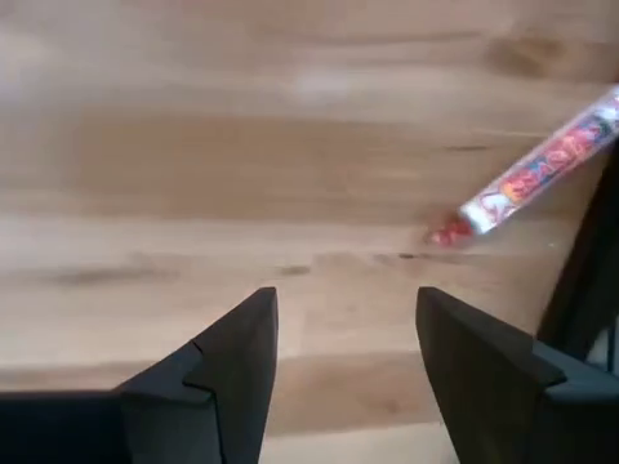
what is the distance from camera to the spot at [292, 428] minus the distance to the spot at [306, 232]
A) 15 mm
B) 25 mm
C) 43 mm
C)
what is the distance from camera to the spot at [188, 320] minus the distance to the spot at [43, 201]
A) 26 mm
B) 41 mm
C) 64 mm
A)
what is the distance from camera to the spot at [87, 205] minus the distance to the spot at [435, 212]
-21 mm
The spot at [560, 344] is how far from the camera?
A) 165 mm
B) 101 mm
A)
